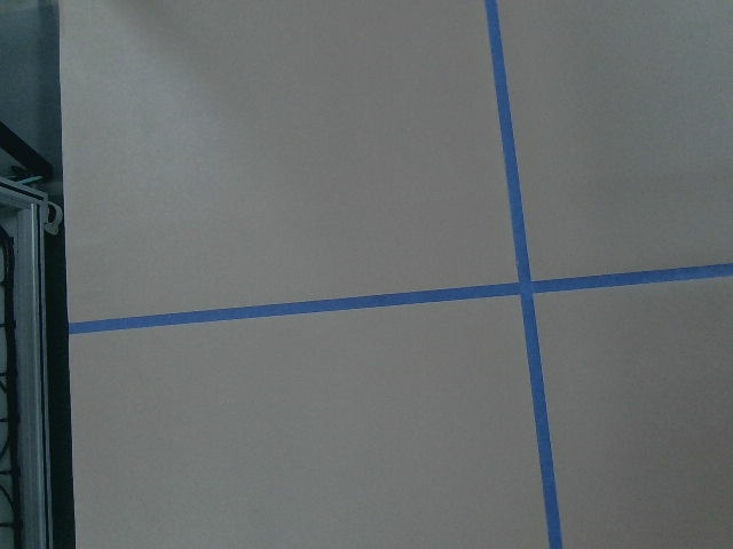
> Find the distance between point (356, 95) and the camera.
46 centimeters.
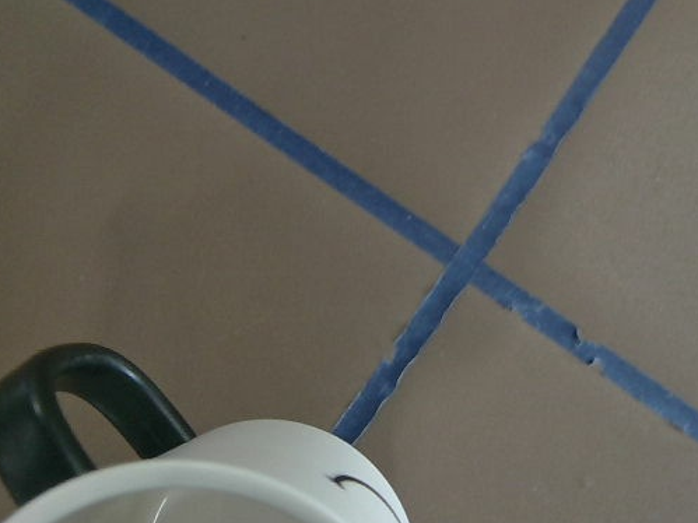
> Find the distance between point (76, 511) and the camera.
13 centimeters.
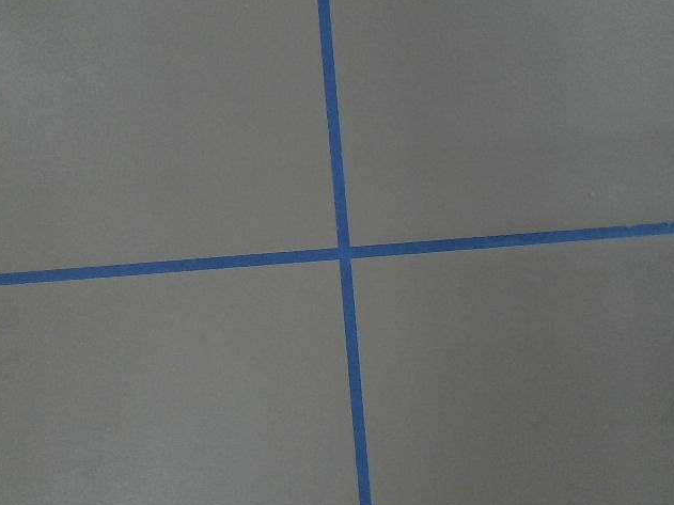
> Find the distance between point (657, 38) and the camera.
40 centimeters.
